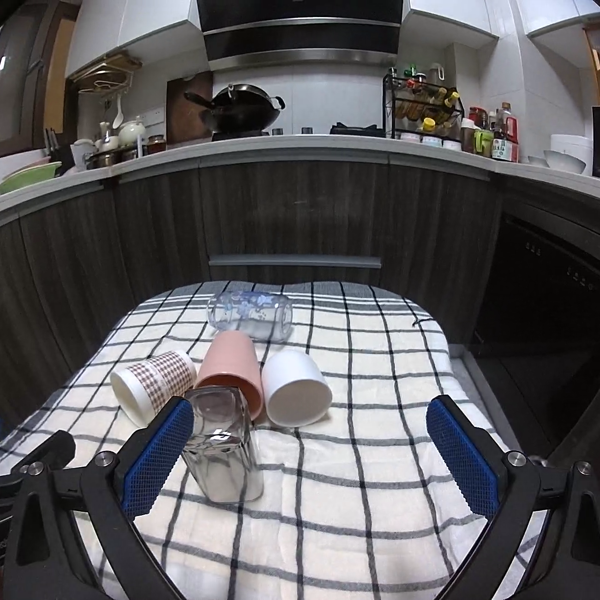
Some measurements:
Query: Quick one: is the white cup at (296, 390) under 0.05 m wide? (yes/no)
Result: No
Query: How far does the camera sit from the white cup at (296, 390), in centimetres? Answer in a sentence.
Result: The estimated depth of the white cup at (296, 390) from the camera is 26.5 cm.
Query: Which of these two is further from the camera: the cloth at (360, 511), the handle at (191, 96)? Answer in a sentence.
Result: Looking at the cloth at (360, 511) and the handle at (191, 96), the one further back is the handle.
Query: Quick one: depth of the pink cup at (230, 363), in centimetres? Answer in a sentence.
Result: The pink cup at (230, 363) is at a depth of 27.3 cm.
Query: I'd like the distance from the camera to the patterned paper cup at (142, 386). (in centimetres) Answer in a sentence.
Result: The z-distance from the camera to the patterned paper cup at (142, 386) is 25.2 cm.
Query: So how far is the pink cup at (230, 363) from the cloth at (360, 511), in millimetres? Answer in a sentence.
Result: As the crow flies, the pink cup at (230, 363) to the cloth at (360, 511) is 187 mm.
